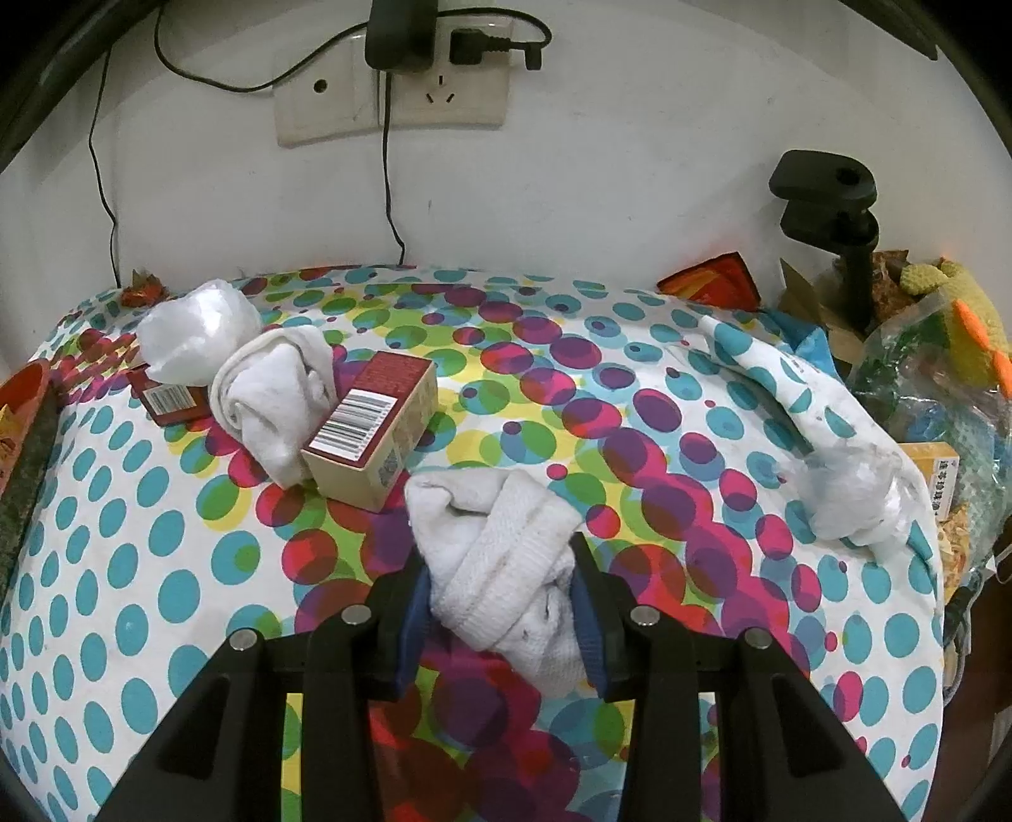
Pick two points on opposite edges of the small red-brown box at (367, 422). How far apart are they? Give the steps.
Actual span ≈ 3.5 cm
Edges: (337, 405), (414, 448)
Apparent span = √((414 - 337)² + (448 - 405)²) = 88 px
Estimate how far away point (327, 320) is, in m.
0.230
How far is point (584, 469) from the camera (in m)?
0.160
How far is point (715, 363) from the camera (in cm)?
21.9
